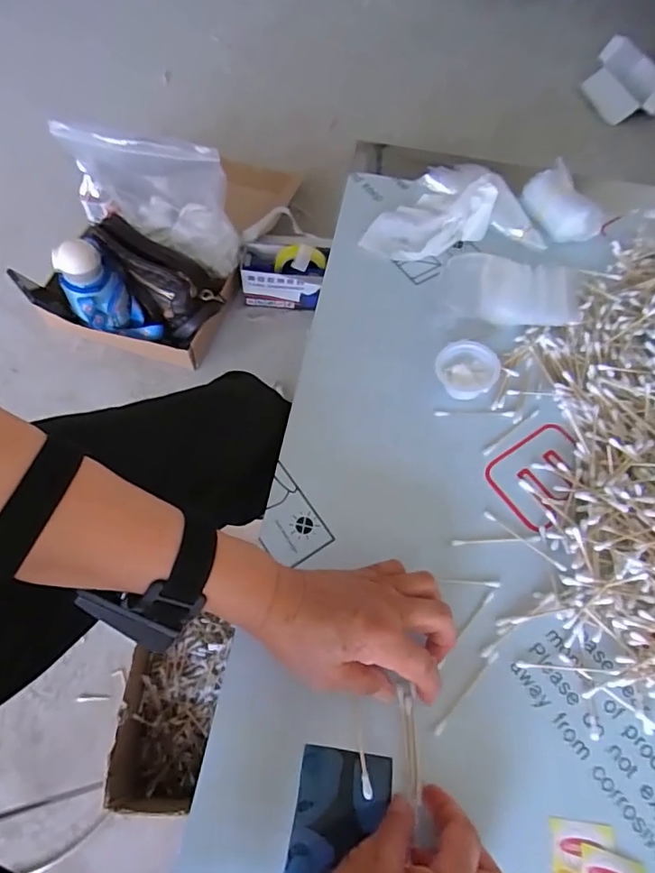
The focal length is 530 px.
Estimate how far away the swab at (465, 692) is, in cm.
37.2
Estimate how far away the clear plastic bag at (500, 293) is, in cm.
52.9
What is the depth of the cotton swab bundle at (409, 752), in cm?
35.2
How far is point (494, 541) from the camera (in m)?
0.421
